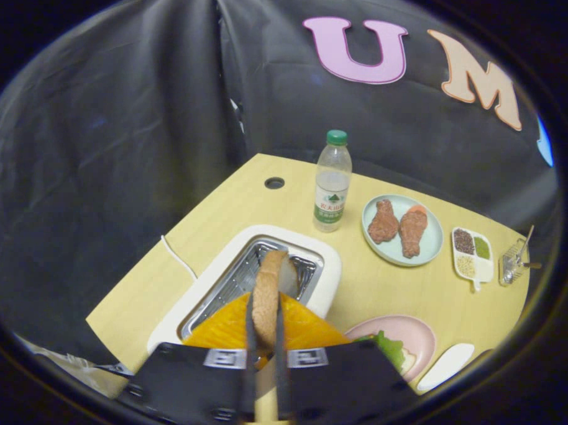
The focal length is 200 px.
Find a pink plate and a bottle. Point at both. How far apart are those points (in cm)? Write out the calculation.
Pink plate: pixel (404, 329), depth: about 22.5 cm
Bottle: pixel (332, 180), depth: about 32.1 cm
Difference across the image: about 30.7 cm
Depth difference = 32.1 - 22.5 = 9.6 cm
Total distance = sqrt(difference across the image^2 + depth difference^2) = sqrt(30.7^2 + 9.6^2) = 32.2 cm
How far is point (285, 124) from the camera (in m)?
0.641
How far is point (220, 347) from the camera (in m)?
0.072
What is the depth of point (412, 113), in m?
0.389
